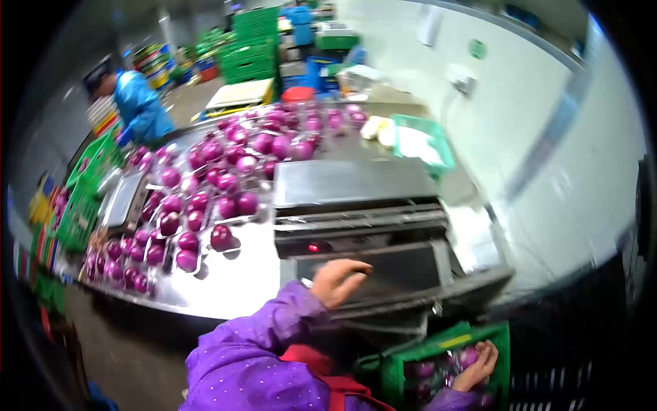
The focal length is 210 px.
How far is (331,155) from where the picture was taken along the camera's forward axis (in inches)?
36.57

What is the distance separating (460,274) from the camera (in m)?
0.55

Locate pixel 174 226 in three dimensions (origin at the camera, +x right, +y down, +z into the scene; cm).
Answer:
(-54.3, 6.6, 58.2)

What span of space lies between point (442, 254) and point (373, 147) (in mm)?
601

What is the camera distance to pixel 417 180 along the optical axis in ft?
1.97

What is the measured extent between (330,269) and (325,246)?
0.630 ft

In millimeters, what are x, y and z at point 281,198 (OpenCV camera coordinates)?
(-132, -25, 553)

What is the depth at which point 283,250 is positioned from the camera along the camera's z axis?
0.53m

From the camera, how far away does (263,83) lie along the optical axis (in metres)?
1.55

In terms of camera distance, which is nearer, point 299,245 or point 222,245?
point 299,245

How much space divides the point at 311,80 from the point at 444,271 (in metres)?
2.32

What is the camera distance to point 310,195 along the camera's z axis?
1.842 ft

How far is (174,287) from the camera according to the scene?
55.1cm

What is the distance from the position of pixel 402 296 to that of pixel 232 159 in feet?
2.43

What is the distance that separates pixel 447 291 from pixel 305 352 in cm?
44.5

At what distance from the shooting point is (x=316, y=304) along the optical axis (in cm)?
31.8

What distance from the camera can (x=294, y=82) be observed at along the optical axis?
210.5 cm

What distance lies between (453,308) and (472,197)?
49.4 centimetres

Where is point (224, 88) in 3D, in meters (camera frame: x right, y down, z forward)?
(-0.953, -1.066, 1.508)
